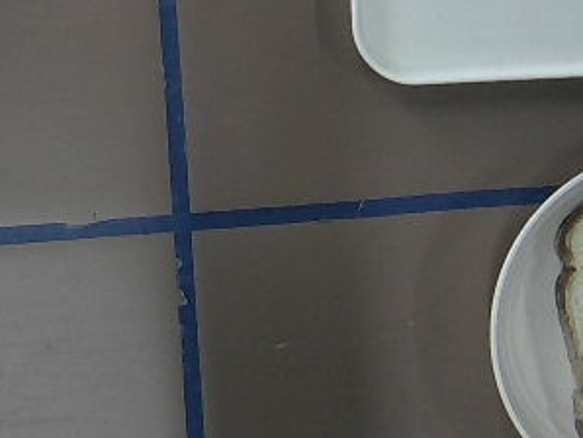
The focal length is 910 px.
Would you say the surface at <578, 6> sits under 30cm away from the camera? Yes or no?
No.
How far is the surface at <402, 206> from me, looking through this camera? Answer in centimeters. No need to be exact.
52cm.
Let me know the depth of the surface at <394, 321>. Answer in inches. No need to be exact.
21in.
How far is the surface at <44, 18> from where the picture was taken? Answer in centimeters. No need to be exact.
48cm.
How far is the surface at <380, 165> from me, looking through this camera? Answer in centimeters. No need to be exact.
52cm.
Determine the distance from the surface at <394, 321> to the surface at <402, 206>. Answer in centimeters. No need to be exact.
7cm.
